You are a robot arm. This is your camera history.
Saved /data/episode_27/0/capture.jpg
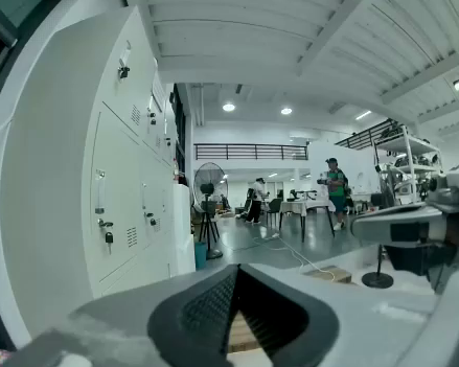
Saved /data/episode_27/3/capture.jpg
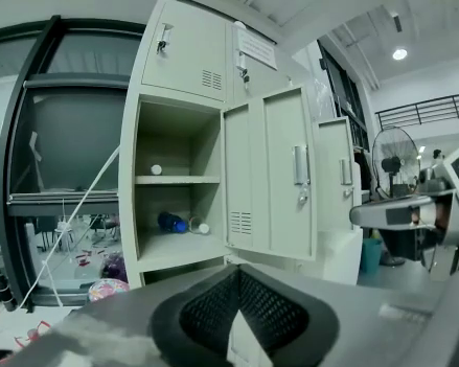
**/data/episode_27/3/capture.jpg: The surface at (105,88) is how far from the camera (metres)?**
About 0.86 meters.

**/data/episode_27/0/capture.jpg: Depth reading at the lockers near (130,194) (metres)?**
About 0.50 meters.

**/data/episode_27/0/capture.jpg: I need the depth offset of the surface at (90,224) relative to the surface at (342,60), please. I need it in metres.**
About -1.24 meters.

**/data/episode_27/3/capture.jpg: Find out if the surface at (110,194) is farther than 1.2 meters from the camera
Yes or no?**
No.

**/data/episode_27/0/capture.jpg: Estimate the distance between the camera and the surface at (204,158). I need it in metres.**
About 5.11 meters.

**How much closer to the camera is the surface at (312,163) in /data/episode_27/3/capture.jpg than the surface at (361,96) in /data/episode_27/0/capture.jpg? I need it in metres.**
1.68 meters.

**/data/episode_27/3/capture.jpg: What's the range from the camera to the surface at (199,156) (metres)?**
About 0.68 meters.

